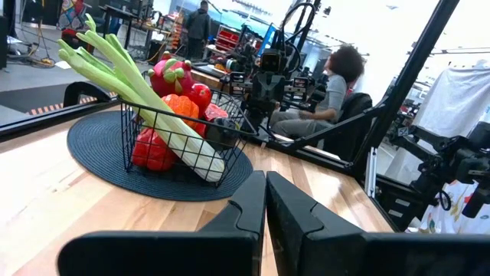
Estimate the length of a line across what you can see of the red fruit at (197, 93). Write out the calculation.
Actual size ≈ 5.0 cm
Opposite edges: (192, 86), (207, 107)
Apparent size = √((207 − 192)² + (107 − 86)²) = 26 px
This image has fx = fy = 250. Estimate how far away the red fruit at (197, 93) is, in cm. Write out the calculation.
Depth = focal length × actual size / apparent size = 250 × 5.0 / 26 = 48.1 cm
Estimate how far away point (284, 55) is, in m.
0.659
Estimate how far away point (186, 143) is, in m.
0.401
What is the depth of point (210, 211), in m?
0.393
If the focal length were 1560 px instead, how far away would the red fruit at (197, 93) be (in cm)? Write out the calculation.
Depth = focal length × actual size / apparent size = 1560 × 5.0 / 26 = 300.0 cm
